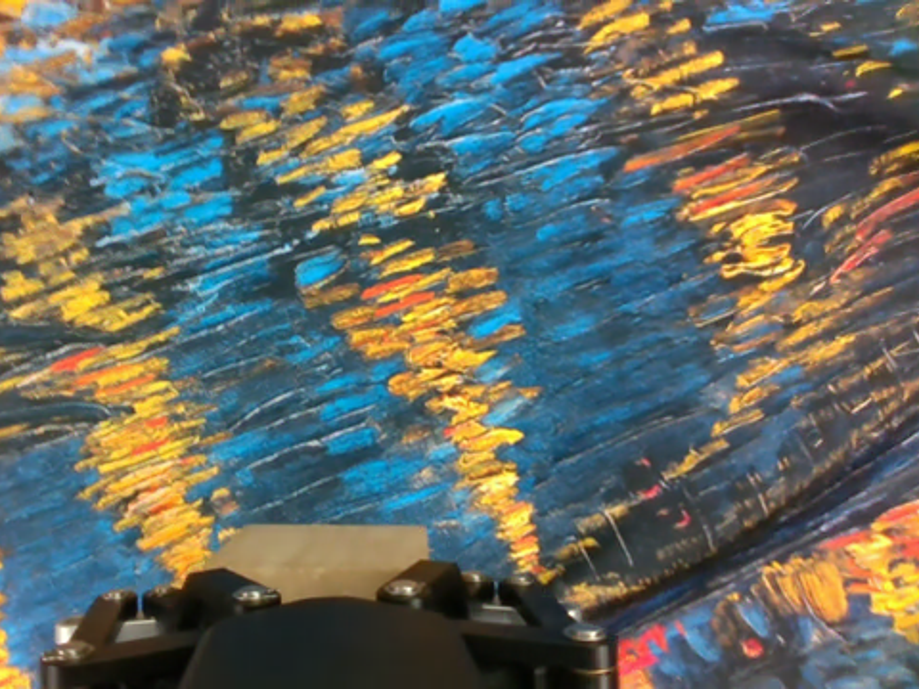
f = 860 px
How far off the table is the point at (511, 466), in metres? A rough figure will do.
It's 0.00 m up.

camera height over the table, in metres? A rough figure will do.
It's 0.37 m up.

